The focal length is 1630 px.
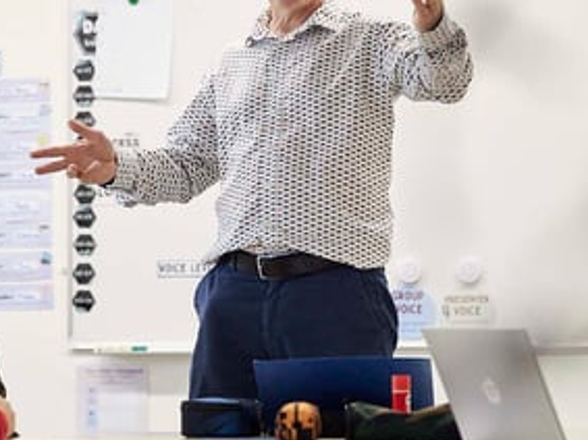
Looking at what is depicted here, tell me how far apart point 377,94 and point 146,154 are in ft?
1.63

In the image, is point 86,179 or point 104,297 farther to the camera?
point 104,297

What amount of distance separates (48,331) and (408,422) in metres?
2.33

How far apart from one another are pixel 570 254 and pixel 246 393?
2778mm

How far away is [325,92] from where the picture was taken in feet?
10.6

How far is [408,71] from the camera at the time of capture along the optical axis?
313 centimetres

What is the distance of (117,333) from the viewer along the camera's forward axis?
180 inches

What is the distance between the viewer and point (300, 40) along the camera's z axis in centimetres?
328

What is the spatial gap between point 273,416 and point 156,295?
183 cm

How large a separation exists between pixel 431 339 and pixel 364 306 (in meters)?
0.78

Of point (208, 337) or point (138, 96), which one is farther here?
point (138, 96)

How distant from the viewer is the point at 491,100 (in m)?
4.56

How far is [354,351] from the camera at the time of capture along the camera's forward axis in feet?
10.1

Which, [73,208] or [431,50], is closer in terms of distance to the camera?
[431,50]

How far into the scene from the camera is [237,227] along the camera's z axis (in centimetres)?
317

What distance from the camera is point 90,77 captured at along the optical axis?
4.66m

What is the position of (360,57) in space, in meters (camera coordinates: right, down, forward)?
(0.13, -0.32, 3.24)

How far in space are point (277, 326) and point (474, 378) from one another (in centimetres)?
87

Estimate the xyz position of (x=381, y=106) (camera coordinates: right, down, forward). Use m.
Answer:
(0.17, -0.23, 3.25)

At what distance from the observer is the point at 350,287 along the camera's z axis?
3.12m

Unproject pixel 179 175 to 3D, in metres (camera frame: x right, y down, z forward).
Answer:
(-0.24, -0.09, 3.40)
